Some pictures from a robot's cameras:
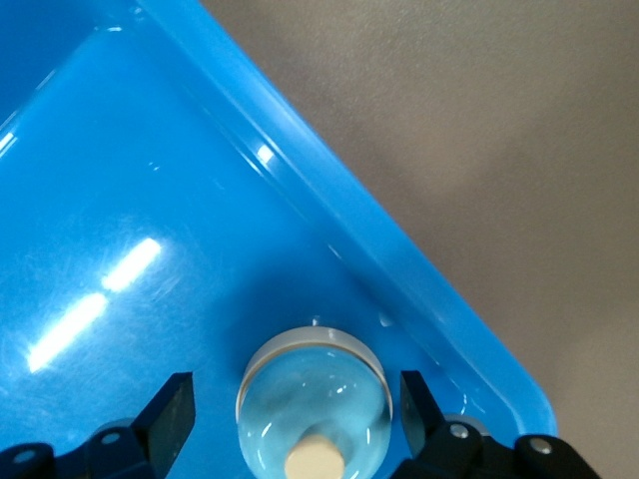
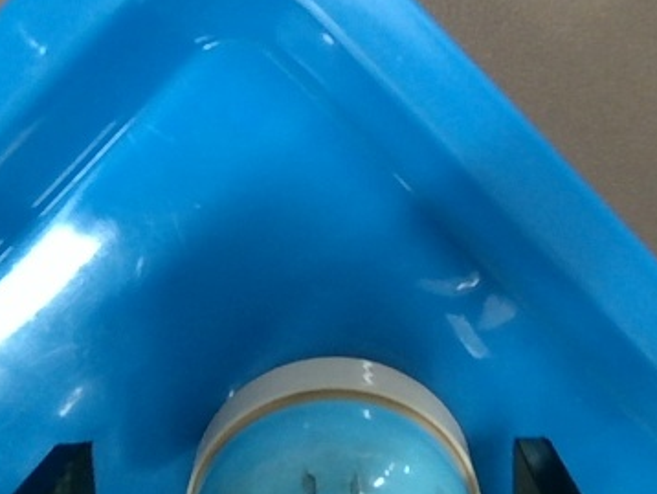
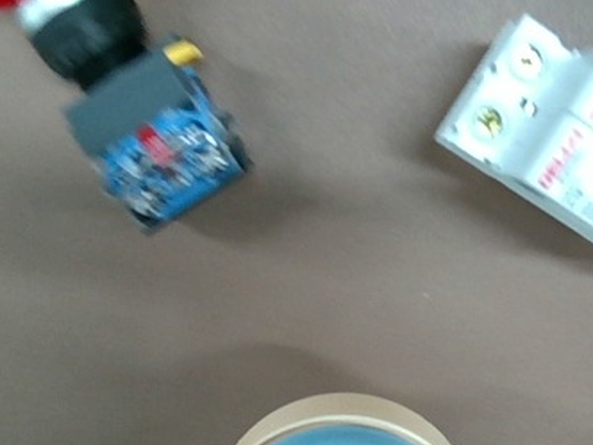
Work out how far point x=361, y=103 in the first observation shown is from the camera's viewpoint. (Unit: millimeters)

It's about 150 millimeters away.

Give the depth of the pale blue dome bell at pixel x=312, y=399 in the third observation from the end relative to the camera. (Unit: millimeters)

That's 135 millimeters.

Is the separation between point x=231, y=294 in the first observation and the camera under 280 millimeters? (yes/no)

yes

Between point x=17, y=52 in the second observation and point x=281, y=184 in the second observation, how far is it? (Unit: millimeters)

It comes to 57 millimeters.

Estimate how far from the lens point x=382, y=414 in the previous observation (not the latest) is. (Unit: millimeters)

Maybe 137 millimeters.

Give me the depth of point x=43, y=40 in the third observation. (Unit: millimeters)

I'd say 188 millimeters.

